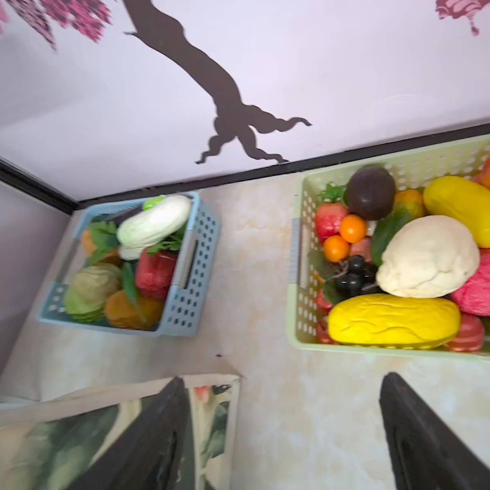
Hit the yellow fruit at (395, 319) from its left side, as seen in the image: would it move toward the picture's middle?
=> No.
If the gripper shifted slightly left, as seen from its camera, would its distance to the yellow fruit at (395, 319) become smaller or larger?
=> Larger.
